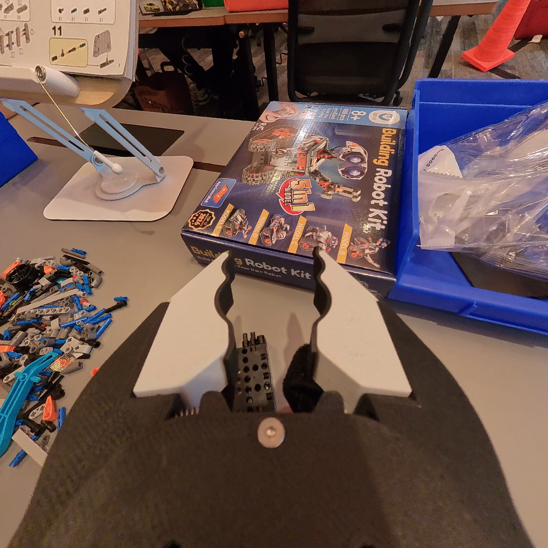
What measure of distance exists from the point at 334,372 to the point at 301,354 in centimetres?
16.1

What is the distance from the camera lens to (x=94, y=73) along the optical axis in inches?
8.04

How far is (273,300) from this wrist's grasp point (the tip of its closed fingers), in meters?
0.121

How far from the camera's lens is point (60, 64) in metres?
0.211

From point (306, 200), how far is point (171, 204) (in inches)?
8.95

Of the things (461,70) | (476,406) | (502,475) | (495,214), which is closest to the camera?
(502,475)

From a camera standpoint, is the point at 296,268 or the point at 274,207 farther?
the point at 274,207

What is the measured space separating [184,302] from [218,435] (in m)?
0.053

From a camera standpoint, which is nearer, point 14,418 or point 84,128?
point 14,418

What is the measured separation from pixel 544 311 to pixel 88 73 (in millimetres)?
432

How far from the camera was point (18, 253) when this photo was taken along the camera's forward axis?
0.340m

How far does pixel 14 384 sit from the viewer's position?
8.61 inches

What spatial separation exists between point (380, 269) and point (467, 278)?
127 millimetres

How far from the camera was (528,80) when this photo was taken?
27.4 cm

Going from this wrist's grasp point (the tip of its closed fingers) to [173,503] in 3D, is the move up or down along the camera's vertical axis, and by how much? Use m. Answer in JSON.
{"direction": "down", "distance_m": 0.055}

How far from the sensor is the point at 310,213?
0.249 meters

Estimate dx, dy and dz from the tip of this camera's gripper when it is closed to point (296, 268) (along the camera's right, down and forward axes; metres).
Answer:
(0.022, 0.010, 0.080)

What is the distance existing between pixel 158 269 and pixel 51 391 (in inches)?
6.24

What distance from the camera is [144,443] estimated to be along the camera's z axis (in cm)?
4.7

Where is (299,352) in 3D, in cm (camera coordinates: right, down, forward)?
(2.5, 7.7, 22.4)

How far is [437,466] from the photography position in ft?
0.148

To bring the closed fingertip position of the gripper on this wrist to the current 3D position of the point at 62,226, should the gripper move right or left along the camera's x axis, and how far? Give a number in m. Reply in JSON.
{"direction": "left", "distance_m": 0.336}

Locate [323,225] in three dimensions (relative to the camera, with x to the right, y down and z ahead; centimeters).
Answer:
(5.1, -5.1, 24.0)

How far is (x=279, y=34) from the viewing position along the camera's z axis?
10.388 feet

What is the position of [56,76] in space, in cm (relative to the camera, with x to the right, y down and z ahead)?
(-19.8, -18.0, 20.9)

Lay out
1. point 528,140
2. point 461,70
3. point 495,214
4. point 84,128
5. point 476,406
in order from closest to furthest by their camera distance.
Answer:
1. point 476,406
2. point 495,214
3. point 528,140
4. point 84,128
5. point 461,70

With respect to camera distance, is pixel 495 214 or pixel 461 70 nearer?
pixel 495 214
